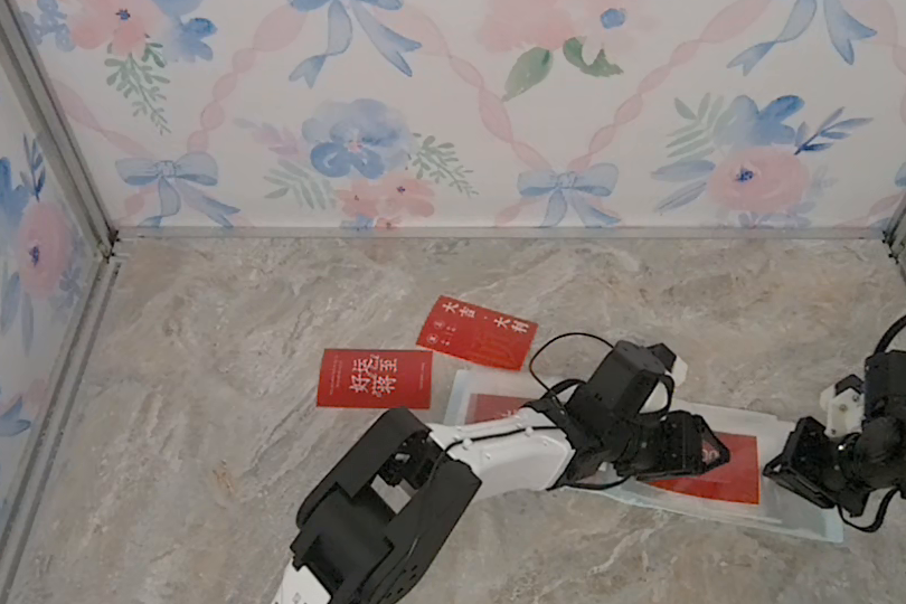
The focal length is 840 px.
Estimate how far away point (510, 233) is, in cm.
125.1
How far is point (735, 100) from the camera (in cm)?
109.6
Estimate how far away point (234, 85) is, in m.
1.074
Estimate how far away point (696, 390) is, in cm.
105.8
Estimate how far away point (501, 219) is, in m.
1.252
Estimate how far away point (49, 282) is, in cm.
113.6
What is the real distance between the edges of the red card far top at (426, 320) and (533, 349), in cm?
14.8
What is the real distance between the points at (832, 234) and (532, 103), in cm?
51.7
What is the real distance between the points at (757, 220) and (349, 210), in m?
0.614
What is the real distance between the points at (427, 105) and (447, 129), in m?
0.045
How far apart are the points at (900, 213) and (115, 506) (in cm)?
113.9
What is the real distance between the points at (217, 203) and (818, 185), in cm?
87.3
